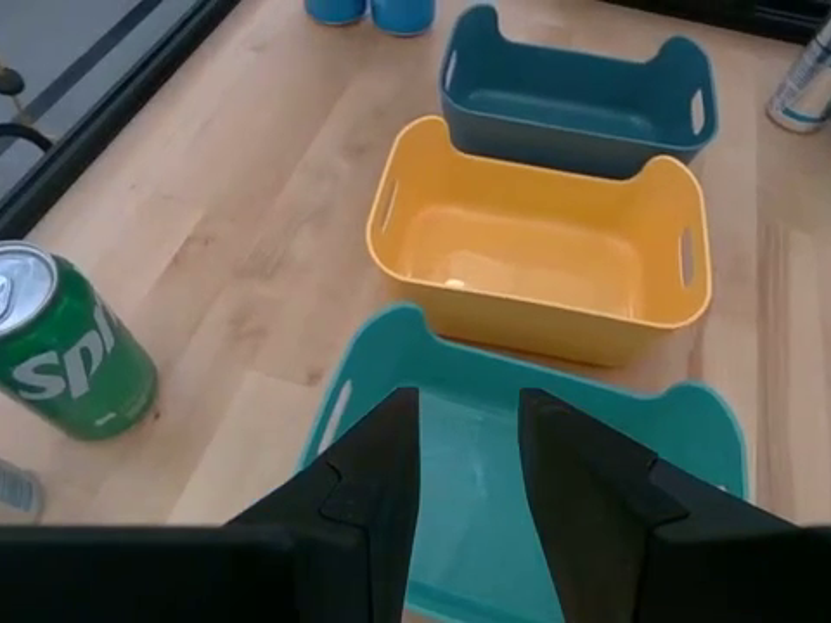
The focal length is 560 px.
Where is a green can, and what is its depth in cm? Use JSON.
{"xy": [25, 322], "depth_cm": 24.8}
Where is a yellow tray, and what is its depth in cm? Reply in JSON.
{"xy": [551, 262], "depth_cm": 43.4}
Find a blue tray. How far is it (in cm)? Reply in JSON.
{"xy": [478, 559], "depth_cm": 31.9}
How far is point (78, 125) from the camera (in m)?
0.464
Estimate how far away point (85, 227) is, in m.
0.431
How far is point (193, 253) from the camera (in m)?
0.423
